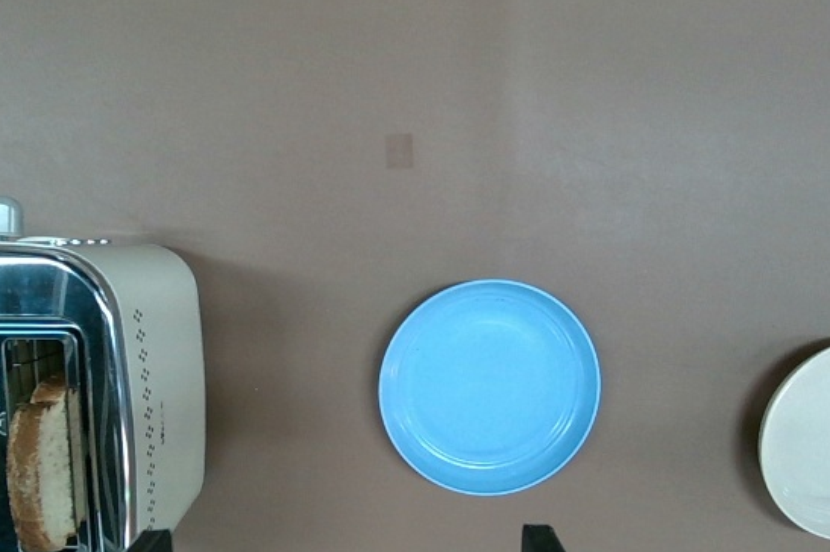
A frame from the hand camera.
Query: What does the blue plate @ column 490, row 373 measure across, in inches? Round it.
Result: approx. 8 inches
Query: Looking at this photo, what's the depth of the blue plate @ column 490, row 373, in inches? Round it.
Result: approx. 21 inches
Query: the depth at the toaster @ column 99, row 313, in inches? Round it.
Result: approx. 14 inches
